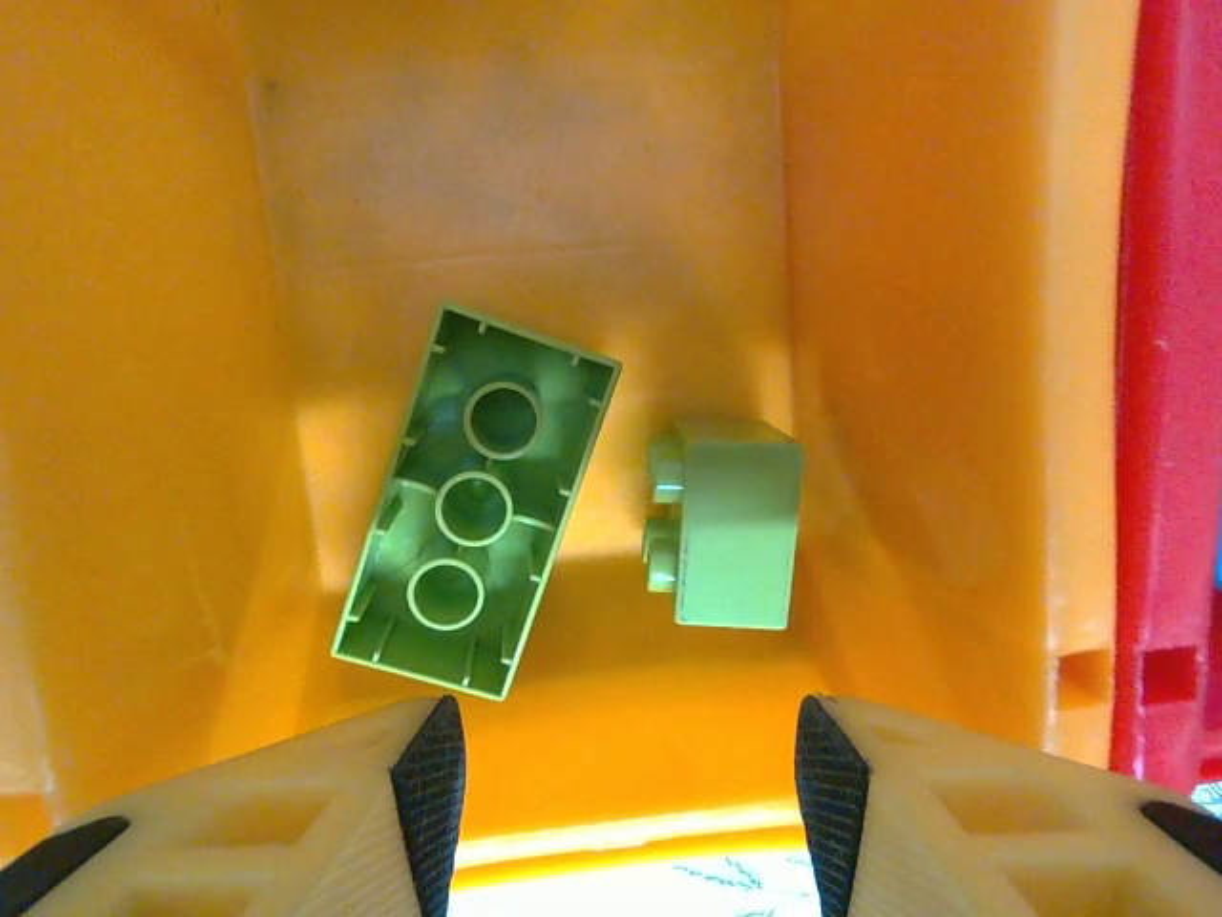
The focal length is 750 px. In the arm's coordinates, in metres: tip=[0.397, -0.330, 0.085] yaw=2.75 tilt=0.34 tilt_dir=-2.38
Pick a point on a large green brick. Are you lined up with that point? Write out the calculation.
Large green brick: pixel (478, 507)
Spot straight below the gripper: (587, 586)
Gap right in the picture ≈ -0.020 m
Gap up in the picture ≈ 0.022 m
Picture right, in the arm's axes = (cos(yaw), sin(yaw)) = (cos(2.75), sin(2.75)) = (-0.924, 0.382)
Picture up, in the arm's axes = (-sin(yaw), cos(yaw)) = (-0.382, -0.924)
Move = gap right × picture right + gap up × picture up = -0.020 × (-0.924, 0.382) + 0.022 × (-0.382, -0.924) = (0.010, -0.028) m
Goal = tip + move = (0.397, -0.330) + (0.010, -0.028) = (0.407, -0.358) m
Distance to move = √(0.010² + (-0.028)²) = 0.030 m
Lined up (within 0.02 m)? 0.030 ≥ 0.02, so no
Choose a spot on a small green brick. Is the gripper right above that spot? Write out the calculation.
Small green brick: pixel (736, 526)
Spot straight below the gripper: (587, 586)
Gap right in the picture ≈ 0.022 m
Gap up in the picture ≈ 0.019 m
Picture right, in the arm's axes = (cos(yaw), sin(yaw)) = (cos(2.75), sin(2.75)) = (-0.924, 0.382)
Picture up, in the arm's axes = (-sin(yaw), cos(yaw)) = (-0.382, -0.924)
Move = gap right × picture right + gap up × picture up = 0.022 × (-0.924, 0.382) + 0.019 × (-0.382, -0.924) = (-0.028, -0.009) m
Goal = tip + move = (0.397, -0.330) + (-0.028, -0.009) = (0.369, -0.339) m
Distance to move = √((-0.028)² + (-0.009)²) = 0.029 m
Lined up (within 0.02 m)? 0.029 ≥ 0.02, so no
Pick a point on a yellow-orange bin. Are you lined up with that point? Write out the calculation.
Yellow-orange bin: pixel (153, 383)
Spot straight below the gripper: (587, 586)
Gap right in the picture ≈ -0.058 m
Gap up in the picture ≈ 0.045 m
Picture right, in the arm's axes = (cos(yaw), sin(yaw)) = (cos(2.75), sin(2.75)) = (-0.924, 0.382)
Picture up, in the arm's axes = (-sin(yaw), cos(yaw)) = (-0.382, -0.924)
Move = gap right × picture right + gap up × picture up = -0.058 × (-0.924, 0.382) + 0.045 × (-0.382, -0.924) = (0.036, -0.064) m
Goal = tip + move = (0.397, -0.330) + (0.036, -0.064) = (0.433, -0.394) m
Distance to move = √(0.036² + (-0.064)²) = 0.073 m
Lined up (within 0.02 m)? 0.073 ≥ 0.02, so no
